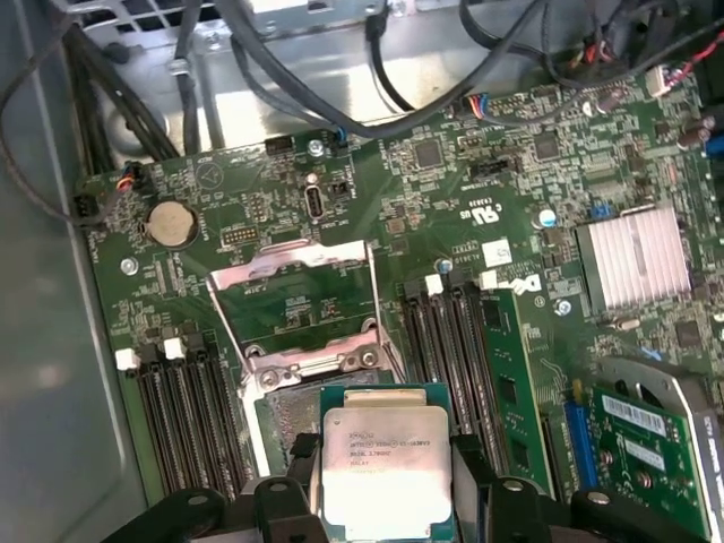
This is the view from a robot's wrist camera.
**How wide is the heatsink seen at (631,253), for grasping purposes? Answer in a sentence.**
From the image, the width of the heatsink seen at (631,253) is estimated at 4.8cm.

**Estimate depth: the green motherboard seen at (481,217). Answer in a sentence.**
In camera coordinates, the green motherboard seen at (481,217) has a depth of 21.5cm.

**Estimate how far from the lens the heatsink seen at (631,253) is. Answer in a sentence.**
The range from the camera to the heatsink seen at (631,253) is 20.9cm.

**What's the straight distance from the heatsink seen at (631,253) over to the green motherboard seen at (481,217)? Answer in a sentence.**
The heatsink seen at (631,253) and the green motherboard seen at (481,217) are 7.2cm apart.

